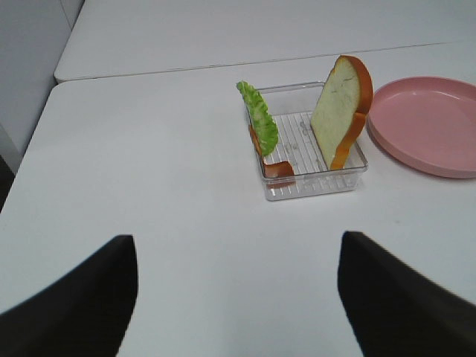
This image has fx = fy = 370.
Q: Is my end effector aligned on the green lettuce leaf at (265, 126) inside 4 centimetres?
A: No.
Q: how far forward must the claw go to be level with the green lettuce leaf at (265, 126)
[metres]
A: 0.404 metres more.
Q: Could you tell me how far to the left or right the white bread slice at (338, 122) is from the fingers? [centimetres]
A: About 13.9 centimetres to the right, I think.
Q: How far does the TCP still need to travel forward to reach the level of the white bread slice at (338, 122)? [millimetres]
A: That'd be 368 millimetres.
